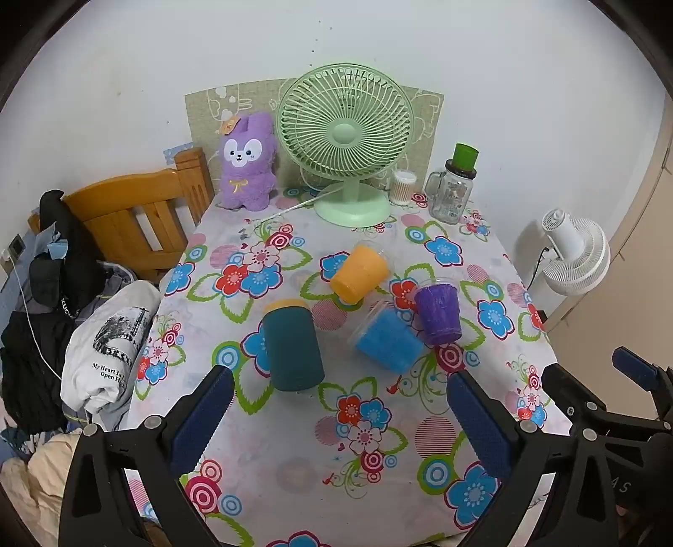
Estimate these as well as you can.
The purple plush rabbit @ [247, 162] and the cotton-swab jar @ [403, 187]: which one is nearer to the camera? Return JSON.
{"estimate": "purple plush rabbit"}
The green cap @ [465, 157] and the spot at [216, 223]: which one is nearer to the camera? Return JSON.
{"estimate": "green cap @ [465, 157]"}
The spot at [146, 213] and the blue cup @ [387, 340]: which one is nearer to the camera? Return JSON.
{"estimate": "blue cup @ [387, 340]"}
The orange cup @ [359, 274] and the dark teal cup @ [292, 346]: which one is nearer to the camera? Return JSON.
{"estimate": "dark teal cup"}
how far away is the purple cup @ [438, 312] from the camera in this shot
(Unit: cm) Return JSON.
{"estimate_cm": 33.6}
Find the distance between the green desk fan @ [345, 139] and the camera. (Unit: cm) Return JSON.
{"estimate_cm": 34.3}
How far does the camera sit from the spot at [281, 124], in cm? Return JSON.
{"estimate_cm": 34.8}
Between the spot at [168, 318] and the spot at [523, 430], which is nearer the lens? Return JSON.
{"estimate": "spot at [523, 430]"}
